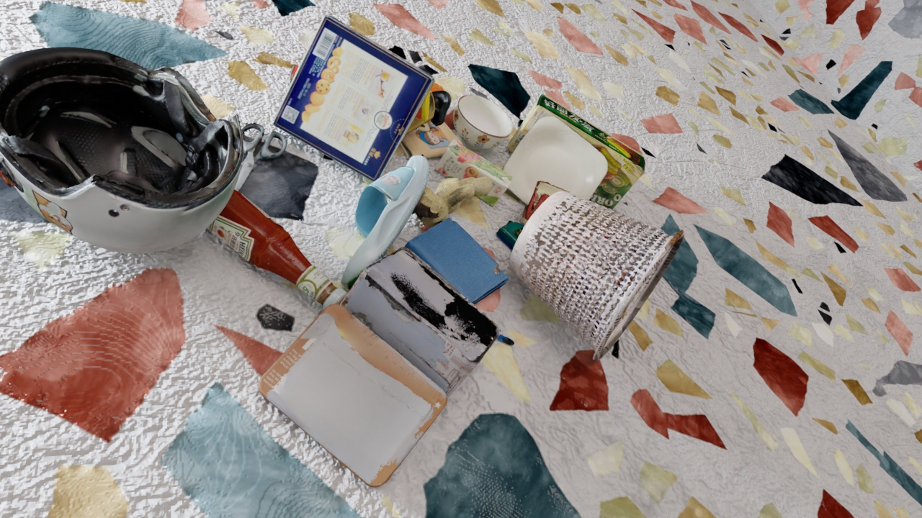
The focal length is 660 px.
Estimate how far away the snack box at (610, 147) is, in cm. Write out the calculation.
Edges: (522, 122), (631, 187)
Physical size parallel to the image plane ≈ 24.2 cm
Size in pixels = sqrt((631 - 522)^2 + (187 - 122)^2) = 127 px
Depth = focal length * physical size / size in pixels = 660 * 24.2 / 127 = 125.8 cm
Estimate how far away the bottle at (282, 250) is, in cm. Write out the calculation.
Edges: (222, 210), (337, 303)
Physical size parallel to the image plane ≈ 18.5 cm
Size in pixels = sqrt((337 - 222)^2 + (303 - 210)^2) = 148 px
Depth = focal length * physical size / size in pixels = 660 * 18.5 / 148 = 82.5 cm
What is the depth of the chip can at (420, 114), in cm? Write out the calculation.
Edges: (292, 76), (433, 106)
Physical size parallel to the image plane ≈ 22.9 cm
Size in pixels = sqrt((433 - 292)^2 + (106 - 76)^2) = 144 px
Depth = focal length * physical size / size in pixels = 660 * 22.9 / 144 = 105.0 cm
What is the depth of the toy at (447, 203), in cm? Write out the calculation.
Edges: (420, 220), (489, 178)
Physical size parallel to the image plane ≈ 12.8 cm
Size in pixels = sqrt((489 - 420)^2 + (220 - 178)^2) = 81 px
Depth = focal length * physical size / size in pixels = 660 * 12.8 / 81 = 104.3 cm
